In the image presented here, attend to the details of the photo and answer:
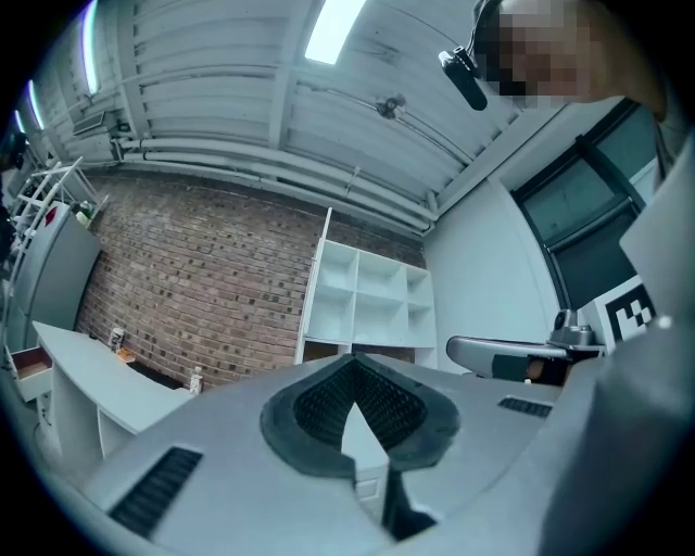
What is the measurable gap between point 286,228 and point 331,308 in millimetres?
803

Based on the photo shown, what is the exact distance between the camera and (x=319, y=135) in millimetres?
1225

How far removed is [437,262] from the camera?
1.679 m

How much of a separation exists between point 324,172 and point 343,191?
0.820ft

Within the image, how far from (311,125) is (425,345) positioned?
6.799 feet

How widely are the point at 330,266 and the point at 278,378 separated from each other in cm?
122.9

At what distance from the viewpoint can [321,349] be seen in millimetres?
1100

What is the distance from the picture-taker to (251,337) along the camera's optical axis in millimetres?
958

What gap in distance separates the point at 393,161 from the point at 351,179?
0.561 meters

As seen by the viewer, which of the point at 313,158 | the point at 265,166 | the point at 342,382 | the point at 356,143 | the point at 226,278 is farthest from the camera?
the point at 313,158

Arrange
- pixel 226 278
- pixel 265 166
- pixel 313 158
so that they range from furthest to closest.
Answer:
pixel 313 158 → pixel 265 166 → pixel 226 278

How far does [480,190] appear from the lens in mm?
1244

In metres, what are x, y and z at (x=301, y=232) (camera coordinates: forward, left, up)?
(1.391, 0.431, 0.379)

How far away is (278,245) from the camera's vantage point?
1.267 meters

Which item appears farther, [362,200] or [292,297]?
[362,200]

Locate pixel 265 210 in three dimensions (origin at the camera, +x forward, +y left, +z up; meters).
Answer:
(1.339, 0.770, 0.599)

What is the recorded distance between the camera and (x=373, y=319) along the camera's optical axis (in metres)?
1.253

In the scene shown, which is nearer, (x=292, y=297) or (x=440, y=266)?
(x=292, y=297)

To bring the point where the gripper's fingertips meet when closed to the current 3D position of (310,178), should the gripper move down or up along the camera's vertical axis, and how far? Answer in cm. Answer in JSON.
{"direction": "up", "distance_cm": 90.0}

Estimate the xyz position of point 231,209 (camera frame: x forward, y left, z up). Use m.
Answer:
(1.213, 1.050, 0.593)

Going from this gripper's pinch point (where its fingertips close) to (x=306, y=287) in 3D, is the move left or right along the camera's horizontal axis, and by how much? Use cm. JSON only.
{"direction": "left", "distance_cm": 34.1}

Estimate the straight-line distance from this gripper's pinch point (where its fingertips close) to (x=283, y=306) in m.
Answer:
1.128

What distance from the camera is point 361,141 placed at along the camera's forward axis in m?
1.267

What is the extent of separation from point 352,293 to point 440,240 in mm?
1306

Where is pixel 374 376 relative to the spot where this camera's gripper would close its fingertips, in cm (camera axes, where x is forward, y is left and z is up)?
(-2.7, -0.5, -0.3)

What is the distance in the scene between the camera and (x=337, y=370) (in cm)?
8.5

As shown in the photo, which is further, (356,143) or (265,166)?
(356,143)
